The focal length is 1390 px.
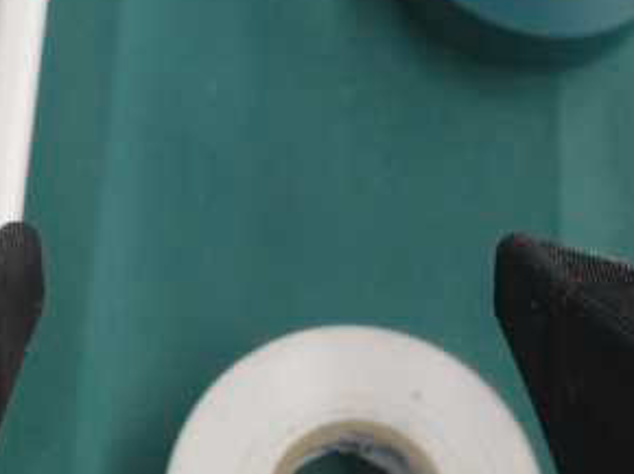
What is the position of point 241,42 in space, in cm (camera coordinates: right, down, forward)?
(-1.8, -4.5, 32.4)

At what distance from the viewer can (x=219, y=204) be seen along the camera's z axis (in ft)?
1.014

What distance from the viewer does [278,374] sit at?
28.0cm

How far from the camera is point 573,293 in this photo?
5.57 inches

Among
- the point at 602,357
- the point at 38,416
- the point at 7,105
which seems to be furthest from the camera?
the point at 38,416

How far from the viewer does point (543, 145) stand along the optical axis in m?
0.328

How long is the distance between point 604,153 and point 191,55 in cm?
9.9

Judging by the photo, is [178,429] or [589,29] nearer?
[178,429]

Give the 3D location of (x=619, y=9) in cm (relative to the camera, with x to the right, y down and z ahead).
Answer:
(7.0, -5.2, 32.4)

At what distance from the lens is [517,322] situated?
6.56 inches

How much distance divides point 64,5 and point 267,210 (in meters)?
0.068

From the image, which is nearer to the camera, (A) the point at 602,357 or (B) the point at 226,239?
(A) the point at 602,357

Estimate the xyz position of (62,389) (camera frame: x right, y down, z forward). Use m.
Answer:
(-0.053, 0.032, 0.289)

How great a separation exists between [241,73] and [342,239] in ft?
0.151

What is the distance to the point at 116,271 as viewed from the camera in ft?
0.983

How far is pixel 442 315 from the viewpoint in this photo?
30.9 cm

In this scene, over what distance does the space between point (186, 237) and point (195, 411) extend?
0.152 ft

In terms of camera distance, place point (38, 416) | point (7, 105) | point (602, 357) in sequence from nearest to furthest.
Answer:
1. point (602, 357)
2. point (7, 105)
3. point (38, 416)

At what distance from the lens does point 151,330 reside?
0.973 ft

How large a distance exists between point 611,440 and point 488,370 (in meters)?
0.169

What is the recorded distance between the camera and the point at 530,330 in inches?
6.40

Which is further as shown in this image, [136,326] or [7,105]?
[136,326]

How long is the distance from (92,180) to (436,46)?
88mm
